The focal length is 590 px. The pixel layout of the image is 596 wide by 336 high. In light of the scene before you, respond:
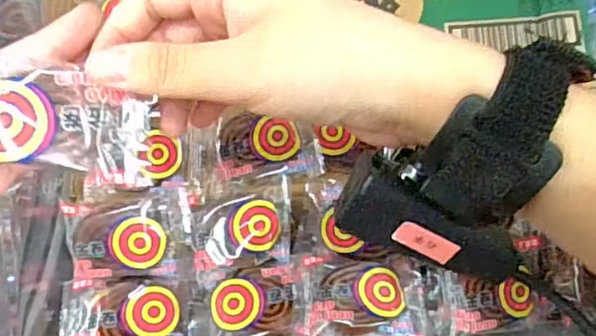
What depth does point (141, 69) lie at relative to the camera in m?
0.19

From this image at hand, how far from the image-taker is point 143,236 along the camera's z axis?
0.970 feet

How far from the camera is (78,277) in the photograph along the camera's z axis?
301 millimetres

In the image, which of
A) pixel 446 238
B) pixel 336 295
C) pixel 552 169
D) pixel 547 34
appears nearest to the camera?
pixel 552 169

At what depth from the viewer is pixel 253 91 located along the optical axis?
188mm

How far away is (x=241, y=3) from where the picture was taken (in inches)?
7.69

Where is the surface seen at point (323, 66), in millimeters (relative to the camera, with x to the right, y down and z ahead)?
(8, -31, 183)

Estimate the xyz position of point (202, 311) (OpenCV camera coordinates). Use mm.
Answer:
(-48, 73, 301)

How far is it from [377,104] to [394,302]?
0.14 meters

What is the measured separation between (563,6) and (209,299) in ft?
0.84

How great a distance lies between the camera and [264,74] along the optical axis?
0.19m

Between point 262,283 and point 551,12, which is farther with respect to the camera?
point 551,12

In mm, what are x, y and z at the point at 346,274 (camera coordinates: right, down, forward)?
(24, 53, 295)

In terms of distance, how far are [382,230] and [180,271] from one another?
126mm

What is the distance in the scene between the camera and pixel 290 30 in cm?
18.5

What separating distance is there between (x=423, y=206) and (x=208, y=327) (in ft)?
0.45

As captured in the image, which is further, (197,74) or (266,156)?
(266,156)

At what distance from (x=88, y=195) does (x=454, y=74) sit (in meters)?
0.21

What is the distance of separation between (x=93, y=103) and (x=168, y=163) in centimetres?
11.8

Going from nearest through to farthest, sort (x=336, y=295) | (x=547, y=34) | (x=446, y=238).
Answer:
(x=446, y=238), (x=336, y=295), (x=547, y=34)

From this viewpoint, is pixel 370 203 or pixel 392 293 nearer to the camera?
pixel 370 203

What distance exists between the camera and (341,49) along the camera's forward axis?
0.18 metres

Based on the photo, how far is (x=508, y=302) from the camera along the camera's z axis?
0.981ft
